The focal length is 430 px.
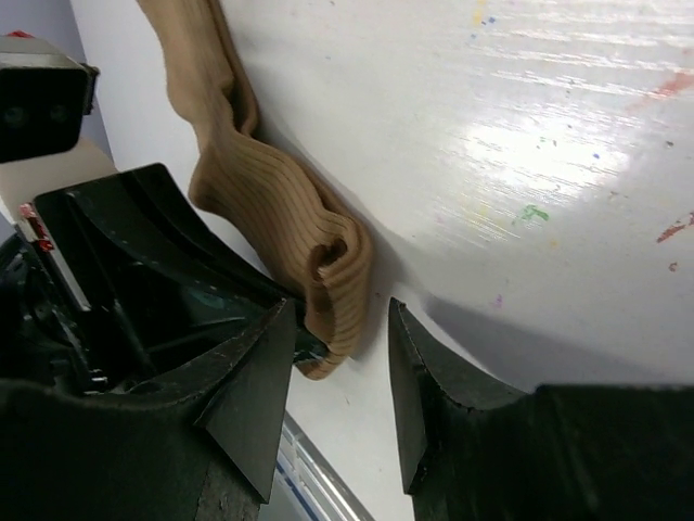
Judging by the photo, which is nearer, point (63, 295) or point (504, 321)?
point (504, 321)

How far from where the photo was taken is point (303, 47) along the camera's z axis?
163 mm

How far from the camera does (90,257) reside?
7.01 inches

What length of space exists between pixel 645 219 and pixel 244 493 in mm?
101

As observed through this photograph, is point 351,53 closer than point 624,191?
No

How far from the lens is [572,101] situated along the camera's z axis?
0.304ft

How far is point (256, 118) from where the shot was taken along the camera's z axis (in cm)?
20.4

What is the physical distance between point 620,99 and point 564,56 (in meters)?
0.015

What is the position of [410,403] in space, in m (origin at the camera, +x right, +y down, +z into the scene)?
(0.011, 0.030, 0.088)

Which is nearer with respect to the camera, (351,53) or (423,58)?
(423,58)

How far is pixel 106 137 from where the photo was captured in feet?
1.866

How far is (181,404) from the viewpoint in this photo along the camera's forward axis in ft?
0.197

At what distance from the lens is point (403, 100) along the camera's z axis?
13.1cm

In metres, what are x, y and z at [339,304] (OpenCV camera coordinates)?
(-0.006, 0.018, 0.167)

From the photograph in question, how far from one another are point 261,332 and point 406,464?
0.047 meters

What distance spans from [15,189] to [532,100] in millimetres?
197

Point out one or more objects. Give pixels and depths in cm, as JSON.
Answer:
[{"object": "brown sock", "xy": [283, 207], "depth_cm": 18.9}]

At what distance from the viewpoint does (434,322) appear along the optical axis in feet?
0.497
